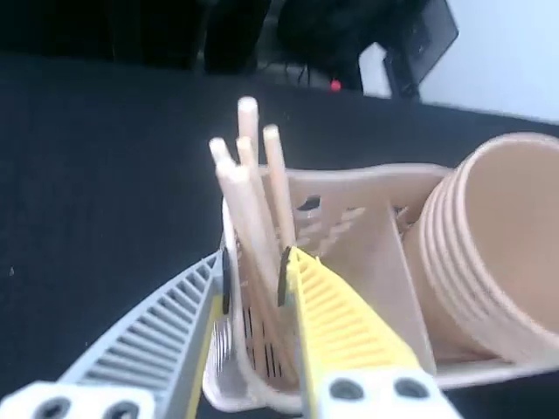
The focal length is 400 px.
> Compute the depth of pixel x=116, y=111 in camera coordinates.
Around 33.6 cm.
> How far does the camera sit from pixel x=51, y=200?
Around 28.9 cm.
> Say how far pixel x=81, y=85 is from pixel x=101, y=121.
Around 4.3 cm.
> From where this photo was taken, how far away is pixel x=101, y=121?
Around 32.9 cm.
